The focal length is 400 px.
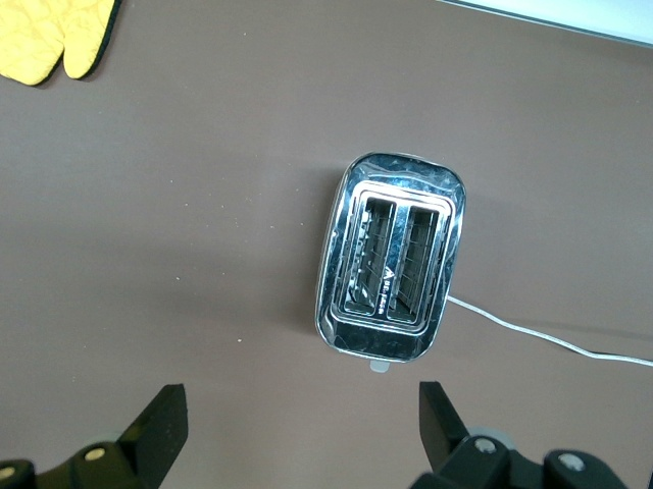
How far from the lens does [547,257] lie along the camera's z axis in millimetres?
658

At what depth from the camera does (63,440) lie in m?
0.651

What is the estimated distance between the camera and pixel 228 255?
25.21 inches

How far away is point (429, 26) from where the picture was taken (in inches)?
24.66

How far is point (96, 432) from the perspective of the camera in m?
0.652

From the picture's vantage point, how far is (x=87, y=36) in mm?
591

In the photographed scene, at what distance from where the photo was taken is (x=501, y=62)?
63.4 cm

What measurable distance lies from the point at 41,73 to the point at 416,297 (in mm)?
649

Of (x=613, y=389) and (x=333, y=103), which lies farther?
(x=613, y=389)

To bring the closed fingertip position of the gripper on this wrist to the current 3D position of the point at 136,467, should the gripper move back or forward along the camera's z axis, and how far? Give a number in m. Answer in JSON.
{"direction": "back", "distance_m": 0.051}

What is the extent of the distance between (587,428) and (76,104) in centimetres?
100.7

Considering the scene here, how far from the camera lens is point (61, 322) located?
2.095ft

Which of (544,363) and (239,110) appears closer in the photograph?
(239,110)

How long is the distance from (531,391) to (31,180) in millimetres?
895

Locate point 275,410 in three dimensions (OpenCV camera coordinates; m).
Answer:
(-0.089, 0.276, 0.660)

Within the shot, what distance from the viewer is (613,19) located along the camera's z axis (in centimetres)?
62.0

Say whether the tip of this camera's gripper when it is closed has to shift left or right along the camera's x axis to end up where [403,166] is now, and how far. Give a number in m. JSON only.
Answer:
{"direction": "right", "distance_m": 0.097}

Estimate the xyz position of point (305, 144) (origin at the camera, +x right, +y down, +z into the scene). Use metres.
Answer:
(-0.037, -0.164, 0.633)

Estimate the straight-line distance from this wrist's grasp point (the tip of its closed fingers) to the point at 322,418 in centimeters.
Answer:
55.1

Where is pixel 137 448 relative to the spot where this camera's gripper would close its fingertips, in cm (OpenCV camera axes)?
(-4.5, -0.1, -5.0)

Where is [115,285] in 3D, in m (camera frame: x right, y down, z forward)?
(-0.346, 0.065, 0.637)

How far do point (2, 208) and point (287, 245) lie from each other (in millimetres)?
456

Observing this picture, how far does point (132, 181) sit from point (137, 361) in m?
0.293

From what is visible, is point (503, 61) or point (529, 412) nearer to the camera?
point (503, 61)

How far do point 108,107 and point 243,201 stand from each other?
256 mm
